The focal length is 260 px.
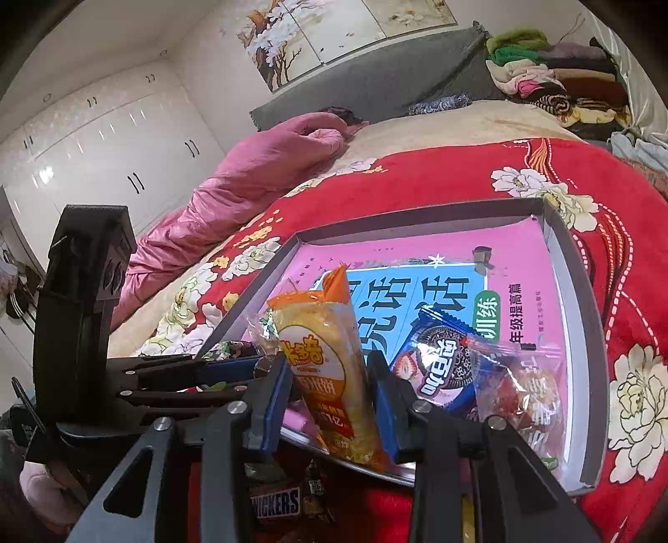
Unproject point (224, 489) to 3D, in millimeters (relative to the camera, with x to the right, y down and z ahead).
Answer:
(-24, 45, 42)

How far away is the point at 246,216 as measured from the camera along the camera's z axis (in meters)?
0.718

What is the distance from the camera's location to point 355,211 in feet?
1.250

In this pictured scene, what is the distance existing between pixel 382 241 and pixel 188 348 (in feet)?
0.909

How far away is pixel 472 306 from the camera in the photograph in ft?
0.525

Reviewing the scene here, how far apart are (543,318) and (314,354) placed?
0.144 m

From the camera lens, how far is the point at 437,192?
1.038 ft

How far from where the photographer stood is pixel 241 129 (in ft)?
7.229

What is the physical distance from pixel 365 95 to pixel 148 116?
7.195 feet

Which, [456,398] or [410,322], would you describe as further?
[410,322]

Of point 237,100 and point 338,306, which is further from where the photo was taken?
point 237,100

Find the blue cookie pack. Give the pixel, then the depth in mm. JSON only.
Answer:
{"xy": [443, 368], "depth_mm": 115}

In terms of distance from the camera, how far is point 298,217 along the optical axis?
1.486 ft

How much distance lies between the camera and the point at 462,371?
0.108 meters

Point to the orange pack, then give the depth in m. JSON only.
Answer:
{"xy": [330, 372], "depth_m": 0.096}

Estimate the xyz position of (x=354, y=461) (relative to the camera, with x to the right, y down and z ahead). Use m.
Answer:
(0.011, 0.078, 0.100)

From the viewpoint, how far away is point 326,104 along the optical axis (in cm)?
165.8

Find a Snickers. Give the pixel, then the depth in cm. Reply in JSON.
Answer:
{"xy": [276, 503], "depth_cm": 10.3}

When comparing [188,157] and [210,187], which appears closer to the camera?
[210,187]

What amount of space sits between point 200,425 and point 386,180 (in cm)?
46.0
